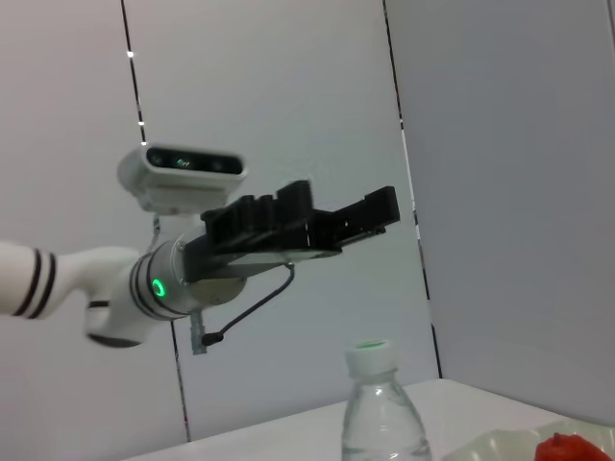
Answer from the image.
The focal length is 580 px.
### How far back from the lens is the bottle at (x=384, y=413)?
roughly 0.383 m

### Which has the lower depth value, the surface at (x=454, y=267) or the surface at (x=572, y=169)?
the surface at (x=572, y=169)

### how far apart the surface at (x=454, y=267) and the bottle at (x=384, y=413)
roughly 0.526 m

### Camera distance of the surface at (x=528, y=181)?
roughly 0.716 m

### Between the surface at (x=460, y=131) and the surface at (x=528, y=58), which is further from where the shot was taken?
the surface at (x=460, y=131)

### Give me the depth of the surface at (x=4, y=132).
roughly 0.788 m

